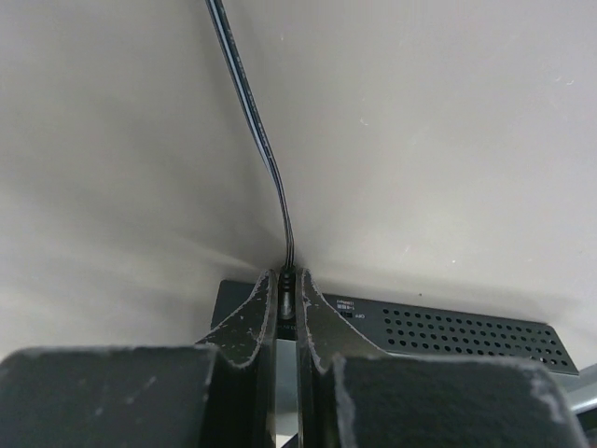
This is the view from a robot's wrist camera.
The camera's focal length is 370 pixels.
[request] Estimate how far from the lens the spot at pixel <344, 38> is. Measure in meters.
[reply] ~0.093 meters
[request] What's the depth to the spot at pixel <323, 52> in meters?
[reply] ~0.095 meters
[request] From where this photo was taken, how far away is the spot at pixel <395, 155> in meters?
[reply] ~0.115 meters
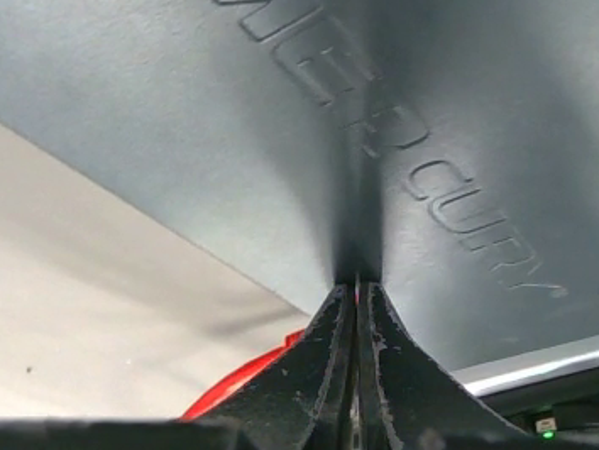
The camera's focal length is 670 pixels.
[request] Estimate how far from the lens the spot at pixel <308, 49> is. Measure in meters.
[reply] ~0.093 meters
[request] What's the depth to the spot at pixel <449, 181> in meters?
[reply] ~0.115 meters
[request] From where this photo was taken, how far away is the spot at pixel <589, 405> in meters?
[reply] ~0.235 meters
